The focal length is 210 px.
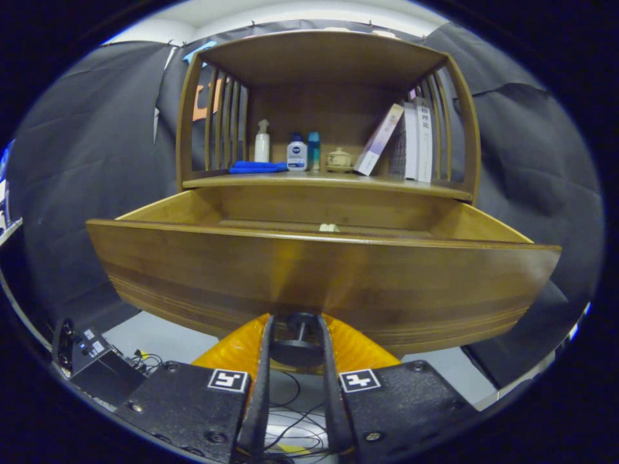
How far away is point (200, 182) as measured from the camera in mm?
339

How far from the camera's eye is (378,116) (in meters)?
0.537

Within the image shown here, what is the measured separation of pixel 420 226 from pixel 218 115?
0.582 metres

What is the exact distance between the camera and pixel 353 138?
585 millimetres

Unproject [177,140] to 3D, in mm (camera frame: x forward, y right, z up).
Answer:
(303, -252, 205)

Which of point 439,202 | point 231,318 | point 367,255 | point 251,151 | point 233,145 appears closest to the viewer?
point 367,255

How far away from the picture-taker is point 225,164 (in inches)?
20.16

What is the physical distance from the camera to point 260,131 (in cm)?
58.6

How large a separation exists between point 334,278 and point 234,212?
0.388 meters

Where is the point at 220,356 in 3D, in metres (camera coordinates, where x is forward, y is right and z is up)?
(0.080, -0.045, -0.073)

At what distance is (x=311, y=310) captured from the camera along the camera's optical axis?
0.140 m

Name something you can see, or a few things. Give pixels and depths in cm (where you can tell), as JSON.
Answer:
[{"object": "small jar", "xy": [340, 158], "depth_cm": 54.2}, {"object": "blue cloth", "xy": [257, 167], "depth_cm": 51.3}, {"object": "drawer", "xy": [320, 277], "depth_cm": 12.9}, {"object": "cabinet", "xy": [326, 64]}, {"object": "dark knob", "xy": [298, 336]}]

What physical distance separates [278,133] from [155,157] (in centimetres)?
83.3

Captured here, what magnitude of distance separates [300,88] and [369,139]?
0.309 meters

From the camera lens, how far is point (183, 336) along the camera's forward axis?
0.718 m

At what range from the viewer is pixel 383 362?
0.077m

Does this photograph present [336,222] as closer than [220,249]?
No

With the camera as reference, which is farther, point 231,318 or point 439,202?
point 439,202
